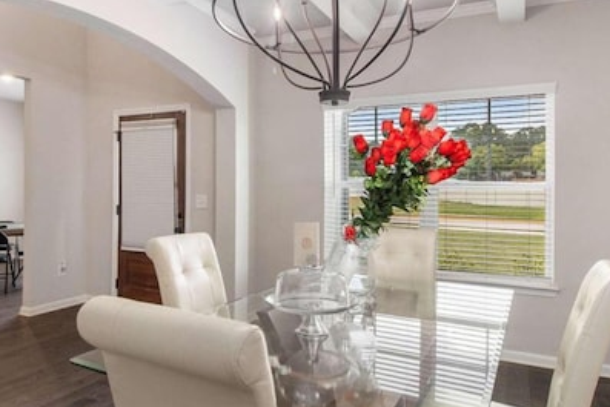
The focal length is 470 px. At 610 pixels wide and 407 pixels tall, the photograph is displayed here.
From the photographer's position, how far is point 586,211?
3.36 meters

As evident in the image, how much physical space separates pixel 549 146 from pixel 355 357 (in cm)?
254

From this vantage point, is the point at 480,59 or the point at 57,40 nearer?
the point at 480,59

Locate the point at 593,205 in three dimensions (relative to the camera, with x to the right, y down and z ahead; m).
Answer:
(1.94, 0.01, 3.34)

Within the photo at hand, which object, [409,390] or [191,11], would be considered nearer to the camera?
[409,390]

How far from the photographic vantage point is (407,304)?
244 cm

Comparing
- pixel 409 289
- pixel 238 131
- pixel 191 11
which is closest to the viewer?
pixel 409 289

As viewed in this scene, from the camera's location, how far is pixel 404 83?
3.81 m

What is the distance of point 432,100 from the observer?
374 centimetres

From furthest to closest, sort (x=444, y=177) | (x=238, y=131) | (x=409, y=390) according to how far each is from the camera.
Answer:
(x=238, y=131) → (x=444, y=177) → (x=409, y=390)

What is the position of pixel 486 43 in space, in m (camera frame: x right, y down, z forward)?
(1.33, -1.18, 3.58)

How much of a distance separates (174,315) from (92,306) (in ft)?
0.80

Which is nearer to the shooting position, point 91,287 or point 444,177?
point 444,177

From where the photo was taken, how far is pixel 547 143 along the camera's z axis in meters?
3.47

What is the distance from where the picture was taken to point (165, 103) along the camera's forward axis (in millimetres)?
4585

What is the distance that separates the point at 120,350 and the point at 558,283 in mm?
3317

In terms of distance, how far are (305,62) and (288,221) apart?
1.42 m

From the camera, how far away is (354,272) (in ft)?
7.17

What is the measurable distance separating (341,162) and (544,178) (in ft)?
5.04

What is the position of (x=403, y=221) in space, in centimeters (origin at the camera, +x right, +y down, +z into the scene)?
(78, 15, 388)

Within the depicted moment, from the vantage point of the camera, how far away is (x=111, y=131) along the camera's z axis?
488 cm

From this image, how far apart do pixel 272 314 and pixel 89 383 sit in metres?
1.64

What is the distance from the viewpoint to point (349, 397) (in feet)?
4.49
